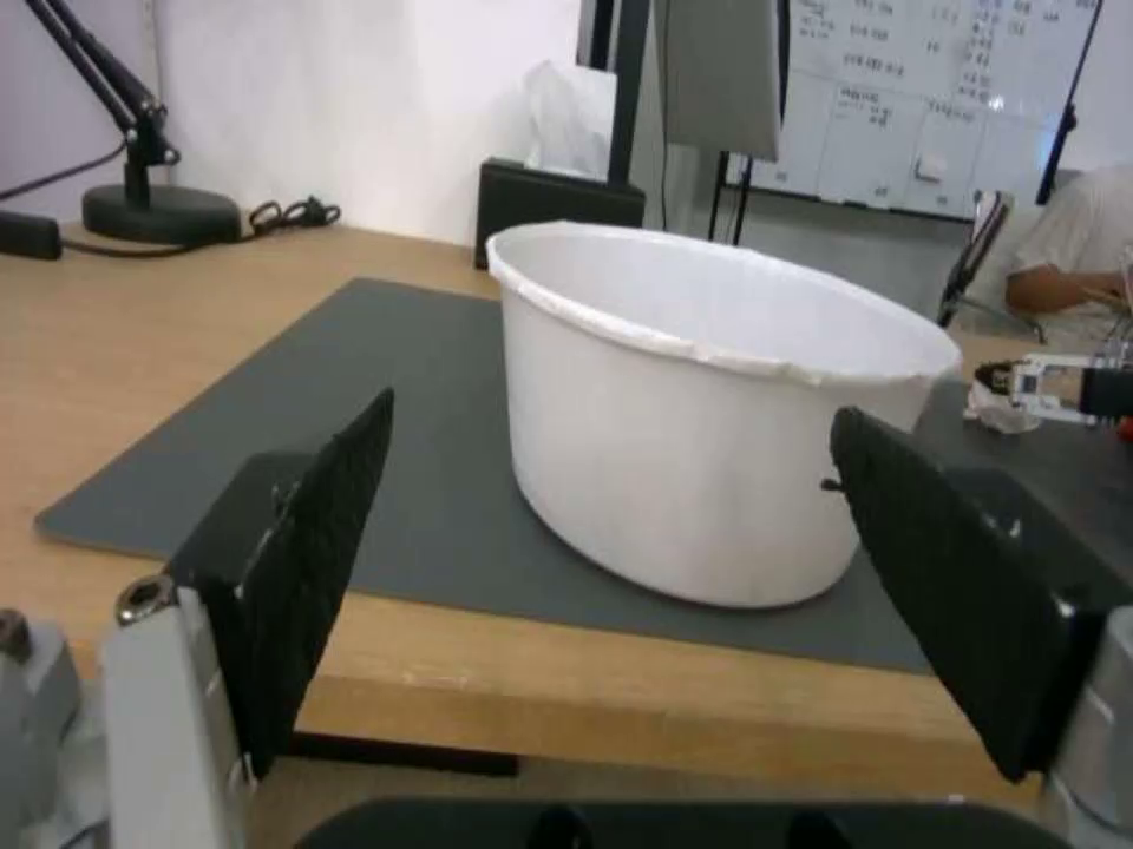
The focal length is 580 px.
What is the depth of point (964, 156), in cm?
275.6
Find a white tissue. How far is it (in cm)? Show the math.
Pixel: (568, 96)
Edge pixels: (531, 115), (612, 124)
Size in pixels = √((612 − 531)² + (124 − 115)²) = 81 px
Physical size ≈ 10.1 cm
Distance = focal length × physical size / size in pixels = 580 × 10.1 / 81 = 72.3 cm
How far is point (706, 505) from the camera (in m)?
0.232
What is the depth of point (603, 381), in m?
0.220
